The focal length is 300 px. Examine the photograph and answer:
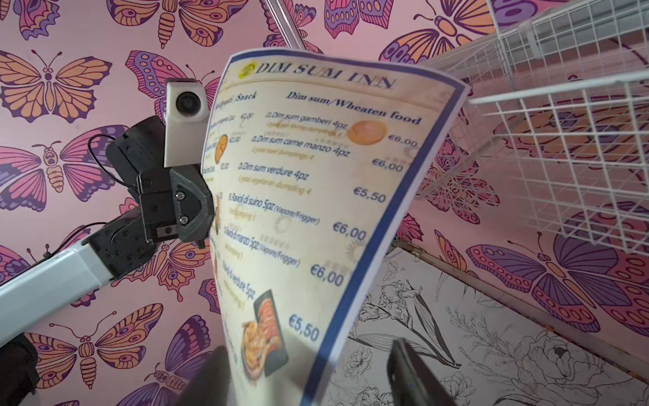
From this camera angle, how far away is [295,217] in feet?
0.413

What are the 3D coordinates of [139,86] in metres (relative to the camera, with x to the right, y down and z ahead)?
(-0.417, -0.244, 0.647)

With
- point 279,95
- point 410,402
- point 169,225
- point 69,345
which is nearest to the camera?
point 410,402

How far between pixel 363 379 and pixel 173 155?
486mm

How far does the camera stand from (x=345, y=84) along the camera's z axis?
0.152 metres

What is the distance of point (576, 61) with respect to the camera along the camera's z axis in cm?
28.6

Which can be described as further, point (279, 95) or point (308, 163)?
point (279, 95)

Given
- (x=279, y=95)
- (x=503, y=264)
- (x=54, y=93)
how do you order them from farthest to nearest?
(x=54, y=93), (x=503, y=264), (x=279, y=95)

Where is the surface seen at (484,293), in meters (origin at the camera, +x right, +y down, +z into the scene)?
(0.298, 0.157, 0.581)

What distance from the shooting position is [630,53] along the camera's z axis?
25.4 centimetres

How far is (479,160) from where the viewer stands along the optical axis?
1.501 feet

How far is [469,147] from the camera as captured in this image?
1.508ft

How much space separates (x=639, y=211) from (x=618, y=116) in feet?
0.331

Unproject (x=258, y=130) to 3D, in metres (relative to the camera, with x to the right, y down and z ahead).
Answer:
(-0.038, -0.039, 0.167)

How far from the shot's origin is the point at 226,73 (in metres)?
0.219

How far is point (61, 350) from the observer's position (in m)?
0.665

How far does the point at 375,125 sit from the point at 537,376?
476mm

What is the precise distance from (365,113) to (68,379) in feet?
3.016

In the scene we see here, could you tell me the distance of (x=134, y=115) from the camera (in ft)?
2.136

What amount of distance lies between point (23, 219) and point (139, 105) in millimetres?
329

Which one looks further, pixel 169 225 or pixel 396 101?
pixel 169 225

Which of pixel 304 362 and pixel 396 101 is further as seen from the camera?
pixel 396 101

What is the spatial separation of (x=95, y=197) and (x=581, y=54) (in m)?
0.844
